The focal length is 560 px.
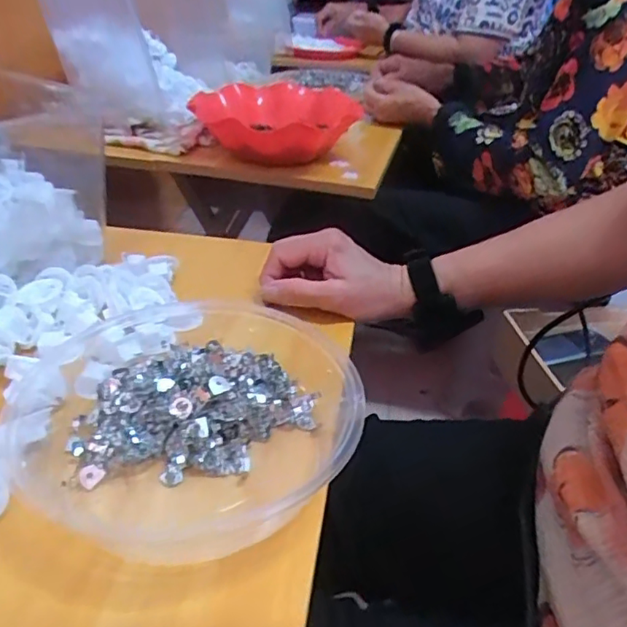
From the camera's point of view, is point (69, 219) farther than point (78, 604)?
Yes

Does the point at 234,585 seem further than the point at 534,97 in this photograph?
No

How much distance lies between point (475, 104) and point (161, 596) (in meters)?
1.02

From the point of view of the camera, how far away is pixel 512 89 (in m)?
1.06

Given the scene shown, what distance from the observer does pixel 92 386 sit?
370 mm

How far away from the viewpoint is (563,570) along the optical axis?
312 millimetres

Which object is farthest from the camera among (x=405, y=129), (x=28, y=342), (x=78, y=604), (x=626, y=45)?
(x=405, y=129)

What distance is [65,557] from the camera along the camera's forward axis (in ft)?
0.90

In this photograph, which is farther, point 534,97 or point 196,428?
point 534,97

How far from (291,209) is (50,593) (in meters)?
0.61

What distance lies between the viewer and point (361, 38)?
1638 mm

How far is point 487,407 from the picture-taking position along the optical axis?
1.10 metres

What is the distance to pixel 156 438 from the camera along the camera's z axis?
0.33m

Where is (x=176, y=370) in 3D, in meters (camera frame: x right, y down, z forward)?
(-0.086, 0.036, 0.355)

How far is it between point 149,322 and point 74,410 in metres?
0.09

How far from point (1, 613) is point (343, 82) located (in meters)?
1.15

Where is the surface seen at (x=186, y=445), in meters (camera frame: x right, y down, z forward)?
(-0.073, 0.076, 0.324)

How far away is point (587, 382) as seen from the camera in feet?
1.27

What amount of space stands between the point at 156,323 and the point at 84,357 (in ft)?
0.19

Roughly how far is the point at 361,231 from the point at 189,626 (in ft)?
2.33

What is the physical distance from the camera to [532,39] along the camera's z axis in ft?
4.50

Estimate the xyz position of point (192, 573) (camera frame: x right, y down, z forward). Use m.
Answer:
(-0.057, 0.123, 0.268)

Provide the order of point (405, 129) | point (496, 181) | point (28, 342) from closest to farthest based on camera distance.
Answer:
point (28, 342) → point (496, 181) → point (405, 129)
